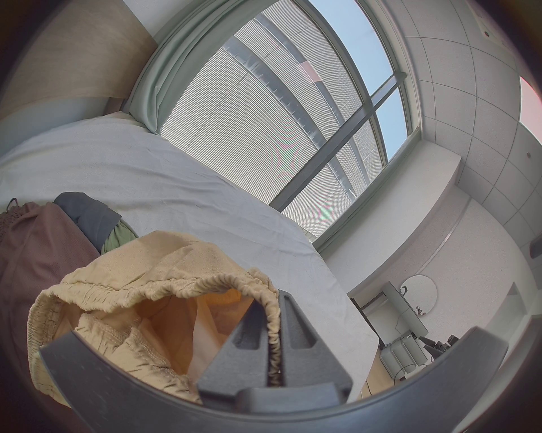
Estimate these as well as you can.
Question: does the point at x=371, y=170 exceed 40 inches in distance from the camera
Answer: yep

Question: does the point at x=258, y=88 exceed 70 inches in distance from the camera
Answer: nope

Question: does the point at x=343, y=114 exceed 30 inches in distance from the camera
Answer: yep

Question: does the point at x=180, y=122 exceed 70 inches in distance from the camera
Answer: nope

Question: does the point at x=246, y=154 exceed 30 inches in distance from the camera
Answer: yep

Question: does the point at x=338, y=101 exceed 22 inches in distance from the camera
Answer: yep

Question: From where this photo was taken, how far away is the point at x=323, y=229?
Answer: approximately 84.0 inches

